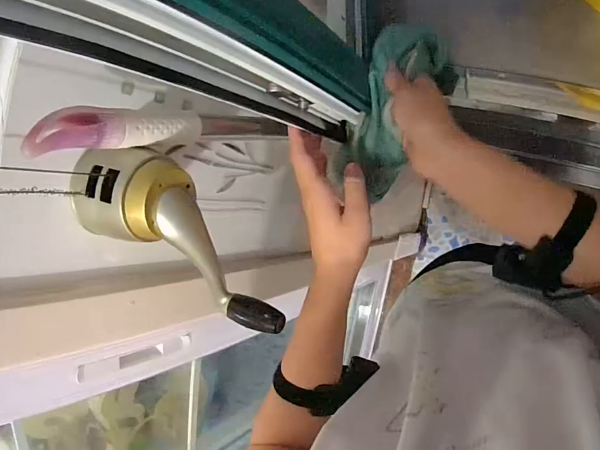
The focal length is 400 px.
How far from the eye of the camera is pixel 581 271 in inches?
10.61

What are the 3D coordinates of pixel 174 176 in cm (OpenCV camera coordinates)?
(-9.2, -3.5, 28.3)

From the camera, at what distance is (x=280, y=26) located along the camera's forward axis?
23.2 centimetres

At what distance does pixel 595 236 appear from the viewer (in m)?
0.26

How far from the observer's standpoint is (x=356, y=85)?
35.1cm

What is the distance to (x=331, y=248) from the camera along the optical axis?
34.0 cm

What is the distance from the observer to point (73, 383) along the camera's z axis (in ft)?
1.24

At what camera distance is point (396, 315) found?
0.48 metres

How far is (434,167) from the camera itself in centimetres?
32.3

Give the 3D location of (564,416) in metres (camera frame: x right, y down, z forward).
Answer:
(0.145, 0.107, 0.168)

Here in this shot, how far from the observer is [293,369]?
1.200 feet
